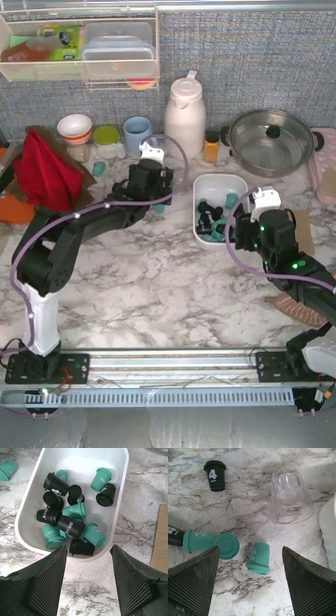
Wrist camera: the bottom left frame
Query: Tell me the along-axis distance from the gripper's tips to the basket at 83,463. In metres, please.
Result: 0.248 m from the fingertips.
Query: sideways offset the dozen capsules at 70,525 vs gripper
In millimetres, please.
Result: Approximately 29 mm to the left.
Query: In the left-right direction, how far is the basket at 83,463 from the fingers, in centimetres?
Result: 1.3 cm to the left, more or less.
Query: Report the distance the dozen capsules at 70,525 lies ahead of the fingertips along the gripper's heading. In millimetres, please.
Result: Approximately 73 mm.
